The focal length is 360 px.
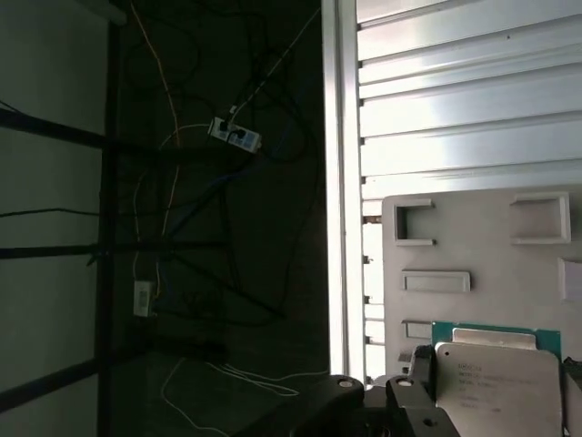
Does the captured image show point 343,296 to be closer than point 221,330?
Yes

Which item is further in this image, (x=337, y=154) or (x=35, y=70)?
(x=35, y=70)

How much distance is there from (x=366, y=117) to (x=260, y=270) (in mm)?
909

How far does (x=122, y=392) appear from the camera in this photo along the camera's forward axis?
1.417 metres

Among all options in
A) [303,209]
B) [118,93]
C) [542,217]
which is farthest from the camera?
[118,93]

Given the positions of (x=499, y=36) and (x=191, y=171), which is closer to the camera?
(x=499, y=36)

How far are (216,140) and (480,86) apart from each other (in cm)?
107.9

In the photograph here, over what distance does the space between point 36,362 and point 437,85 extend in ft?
4.731

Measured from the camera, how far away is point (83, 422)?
135.7 centimetres

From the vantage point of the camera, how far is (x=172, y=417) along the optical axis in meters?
1.328

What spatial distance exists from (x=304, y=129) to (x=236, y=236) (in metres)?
0.418

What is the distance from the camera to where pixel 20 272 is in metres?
1.137

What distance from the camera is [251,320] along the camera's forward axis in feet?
3.944

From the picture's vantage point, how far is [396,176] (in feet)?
1.072

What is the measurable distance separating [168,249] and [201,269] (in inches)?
6.53

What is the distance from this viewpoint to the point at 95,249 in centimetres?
138.4

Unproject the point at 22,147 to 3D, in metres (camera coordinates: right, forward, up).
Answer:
(-0.844, 1.126, 0.245)

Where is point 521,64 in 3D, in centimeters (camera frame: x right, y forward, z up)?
(18.9, 29.0, 13.1)

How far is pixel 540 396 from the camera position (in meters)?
0.102

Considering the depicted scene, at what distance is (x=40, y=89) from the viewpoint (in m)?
1.200

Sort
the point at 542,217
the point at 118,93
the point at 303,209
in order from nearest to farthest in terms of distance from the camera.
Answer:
the point at 542,217 → the point at 303,209 → the point at 118,93

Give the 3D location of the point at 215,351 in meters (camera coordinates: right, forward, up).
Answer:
(-0.256, 1.255, -0.441)

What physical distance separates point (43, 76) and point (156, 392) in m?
1.197
